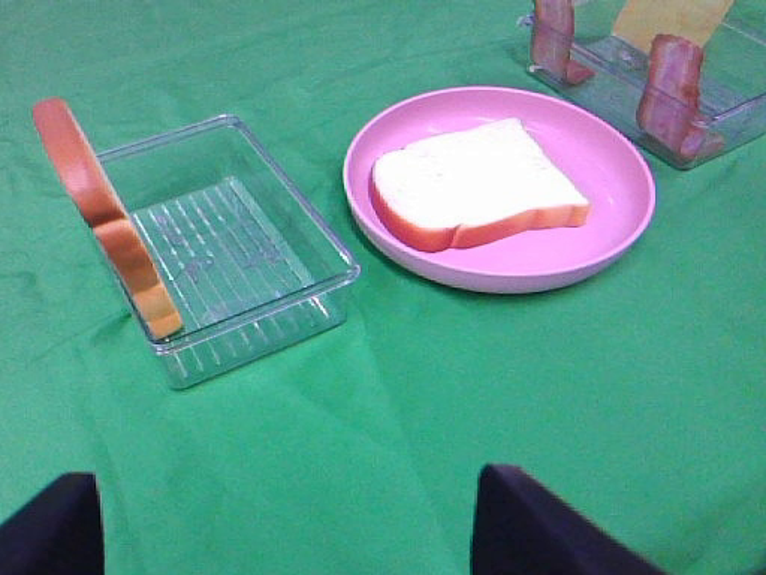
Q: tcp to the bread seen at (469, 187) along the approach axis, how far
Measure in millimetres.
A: ~415 millimetres
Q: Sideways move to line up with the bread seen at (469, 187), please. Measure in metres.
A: 0.135 metres to the right
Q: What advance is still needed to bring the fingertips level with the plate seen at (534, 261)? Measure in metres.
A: ~0.375 metres
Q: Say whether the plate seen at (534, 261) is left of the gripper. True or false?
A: False
